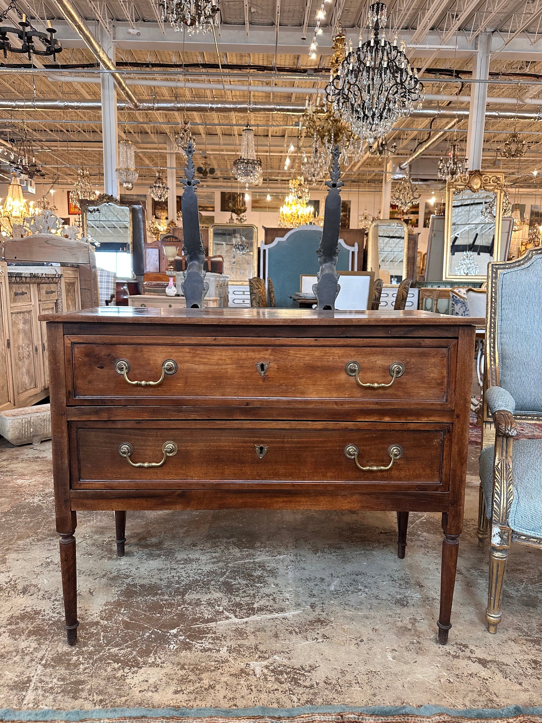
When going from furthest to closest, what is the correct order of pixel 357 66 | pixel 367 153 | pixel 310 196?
pixel 310 196
pixel 367 153
pixel 357 66

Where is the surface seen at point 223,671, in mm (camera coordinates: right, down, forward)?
(-136, 899, 1414)

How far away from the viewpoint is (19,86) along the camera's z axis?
36.1 ft

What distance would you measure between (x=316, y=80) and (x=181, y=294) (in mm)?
5882

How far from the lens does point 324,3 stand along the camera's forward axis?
5770 millimetres

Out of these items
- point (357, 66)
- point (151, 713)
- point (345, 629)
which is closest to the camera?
point (151, 713)

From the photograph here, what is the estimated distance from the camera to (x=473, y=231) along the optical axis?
8.48 metres

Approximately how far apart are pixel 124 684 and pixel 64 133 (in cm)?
1562

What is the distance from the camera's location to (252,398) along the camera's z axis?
1.43 m

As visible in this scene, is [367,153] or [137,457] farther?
[367,153]

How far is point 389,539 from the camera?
225 centimetres

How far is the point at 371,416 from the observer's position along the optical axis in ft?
4.74

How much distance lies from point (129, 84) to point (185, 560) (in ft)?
29.7

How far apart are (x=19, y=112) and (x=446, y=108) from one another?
10.2m

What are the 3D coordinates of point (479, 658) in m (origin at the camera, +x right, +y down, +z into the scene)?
(0.64, 0.90, 1.48)

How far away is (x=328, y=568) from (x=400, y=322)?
3.72 ft

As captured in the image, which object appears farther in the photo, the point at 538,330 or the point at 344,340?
the point at 538,330

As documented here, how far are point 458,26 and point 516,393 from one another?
27.2 feet

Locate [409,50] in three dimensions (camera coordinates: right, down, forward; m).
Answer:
(2.31, -5.17, 8.12)

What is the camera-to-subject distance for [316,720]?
1247 millimetres

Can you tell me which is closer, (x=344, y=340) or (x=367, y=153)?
(x=344, y=340)

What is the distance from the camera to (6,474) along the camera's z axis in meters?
2.91

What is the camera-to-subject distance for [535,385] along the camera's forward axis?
1.88 meters
